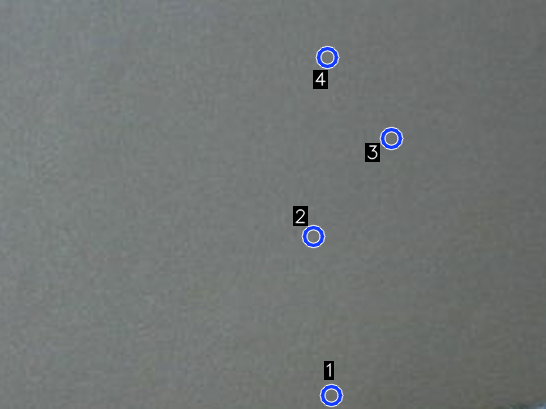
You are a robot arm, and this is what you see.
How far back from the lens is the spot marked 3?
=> 18.5 cm
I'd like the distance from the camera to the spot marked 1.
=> 17.5 cm
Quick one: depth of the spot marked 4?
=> 19.1 cm
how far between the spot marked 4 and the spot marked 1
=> 6.7 cm
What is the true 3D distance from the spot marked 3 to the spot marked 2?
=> 2.5 cm
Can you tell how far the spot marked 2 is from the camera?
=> 18.2 cm
